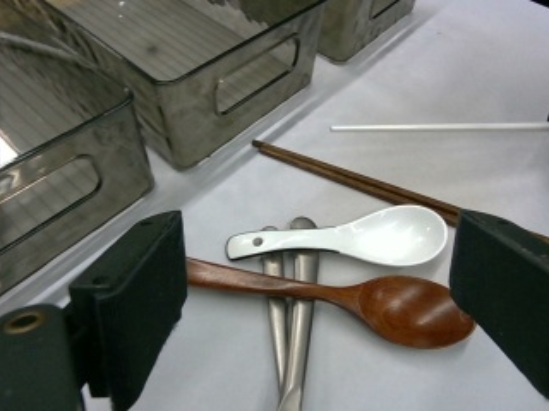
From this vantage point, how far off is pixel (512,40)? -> 39.3 cm
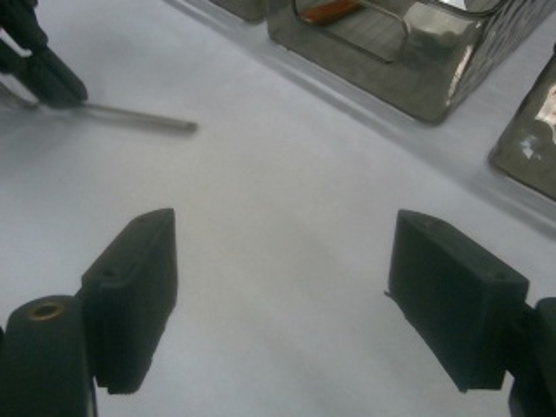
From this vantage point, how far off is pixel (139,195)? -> 23.4 cm
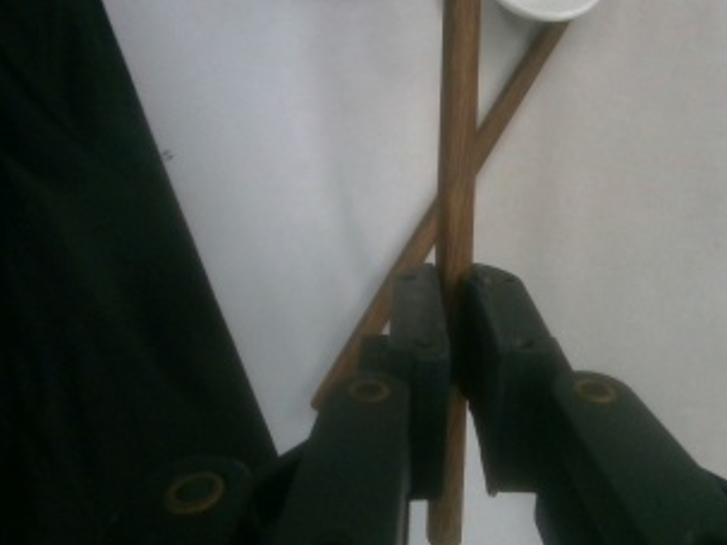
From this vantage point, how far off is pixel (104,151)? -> 19.2 cm
